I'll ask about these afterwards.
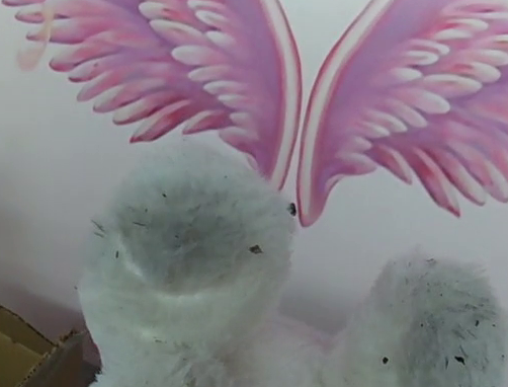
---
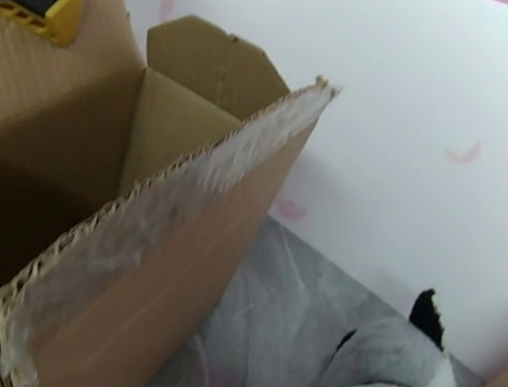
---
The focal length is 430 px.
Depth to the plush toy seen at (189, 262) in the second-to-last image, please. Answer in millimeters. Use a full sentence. Measured from the camera, the plush toy seen at (189, 262) in the second-to-last image is 91 mm away.
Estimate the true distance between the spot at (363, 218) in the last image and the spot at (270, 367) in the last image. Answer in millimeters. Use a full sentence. The segment joining the spot at (363, 218) in the last image and the spot at (270, 367) in the last image has a length of 182 mm.
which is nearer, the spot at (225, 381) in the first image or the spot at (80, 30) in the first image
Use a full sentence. Between the spot at (80, 30) in the first image and the spot at (225, 381) in the first image, the nearer to the camera turns out to be the spot at (225, 381) in the first image.
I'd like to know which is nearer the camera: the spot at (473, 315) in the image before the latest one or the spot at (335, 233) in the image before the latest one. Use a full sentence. Weighing the spot at (473, 315) in the image before the latest one against the spot at (335, 233) in the image before the latest one for camera distance, the nearer is the spot at (473, 315) in the image before the latest one.
